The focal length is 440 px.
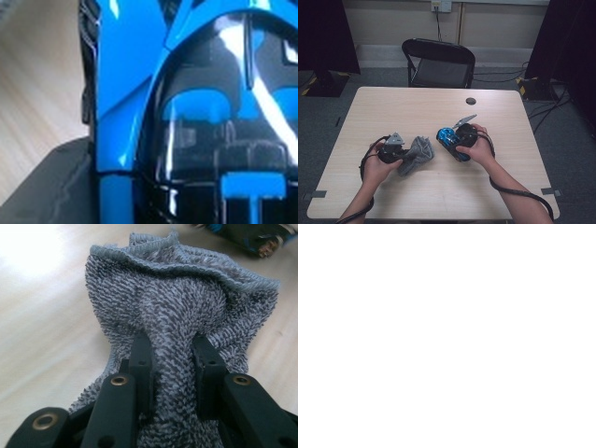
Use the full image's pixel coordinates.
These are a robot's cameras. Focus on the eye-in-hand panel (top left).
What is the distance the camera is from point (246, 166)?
0.07 metres

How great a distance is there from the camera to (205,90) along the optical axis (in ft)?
0.26

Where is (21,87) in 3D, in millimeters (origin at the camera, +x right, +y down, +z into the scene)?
(-47, -9, 170)

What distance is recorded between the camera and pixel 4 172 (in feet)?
0.51

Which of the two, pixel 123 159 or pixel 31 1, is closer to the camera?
pixel 123 159

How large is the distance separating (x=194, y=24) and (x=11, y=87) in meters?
0.11

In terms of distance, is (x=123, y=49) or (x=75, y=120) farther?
(x=75, y=120)

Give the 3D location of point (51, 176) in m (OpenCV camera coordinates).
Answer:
(-0.017, 0.012, 0.078)

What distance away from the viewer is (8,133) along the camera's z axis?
0.16m

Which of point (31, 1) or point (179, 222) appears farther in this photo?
point (31, 1)

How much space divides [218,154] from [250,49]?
20 millimetres

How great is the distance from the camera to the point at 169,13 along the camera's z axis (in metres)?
0.08

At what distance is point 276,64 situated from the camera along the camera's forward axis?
7.7cm

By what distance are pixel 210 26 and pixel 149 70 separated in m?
0.01

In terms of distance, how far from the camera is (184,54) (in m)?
0.08

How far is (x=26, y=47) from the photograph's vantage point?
0.582 feet

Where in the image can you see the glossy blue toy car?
(248, 100)

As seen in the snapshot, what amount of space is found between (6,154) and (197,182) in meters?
0.10
